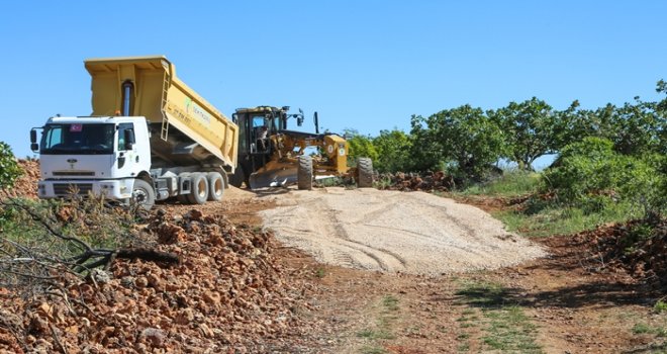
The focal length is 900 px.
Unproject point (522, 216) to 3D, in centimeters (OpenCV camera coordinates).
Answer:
(442, 93, 2102)

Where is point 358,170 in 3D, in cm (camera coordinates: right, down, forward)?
(81, -21, 2944)

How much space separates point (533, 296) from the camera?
39.3 feet

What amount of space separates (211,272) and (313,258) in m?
4.07

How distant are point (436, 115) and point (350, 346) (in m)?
22.9

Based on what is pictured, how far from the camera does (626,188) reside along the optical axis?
17.9 meters

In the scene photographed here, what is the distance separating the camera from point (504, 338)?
9.38m

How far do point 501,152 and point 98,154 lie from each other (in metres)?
14.9

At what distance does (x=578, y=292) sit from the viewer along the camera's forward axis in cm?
1227

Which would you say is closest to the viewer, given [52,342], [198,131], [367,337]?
[52,342]

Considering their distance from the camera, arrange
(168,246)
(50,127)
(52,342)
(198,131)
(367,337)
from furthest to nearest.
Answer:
(198,131), (50,127), (168,246), (367,337), (52,342)

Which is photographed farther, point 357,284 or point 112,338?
point 357,284

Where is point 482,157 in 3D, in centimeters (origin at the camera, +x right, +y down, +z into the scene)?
(502, -66, 3034)

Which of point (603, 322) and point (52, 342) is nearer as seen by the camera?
point (52, 342)

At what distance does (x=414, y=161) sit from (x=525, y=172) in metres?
4.62

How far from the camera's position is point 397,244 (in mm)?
16281

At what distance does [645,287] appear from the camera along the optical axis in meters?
12.2

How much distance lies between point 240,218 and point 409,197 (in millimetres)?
6279

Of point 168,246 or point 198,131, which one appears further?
point 198,131

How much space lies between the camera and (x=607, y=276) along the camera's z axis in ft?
44.3

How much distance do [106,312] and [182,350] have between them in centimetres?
78

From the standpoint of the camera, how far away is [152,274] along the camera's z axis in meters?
9.72

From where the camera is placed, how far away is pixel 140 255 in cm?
1075
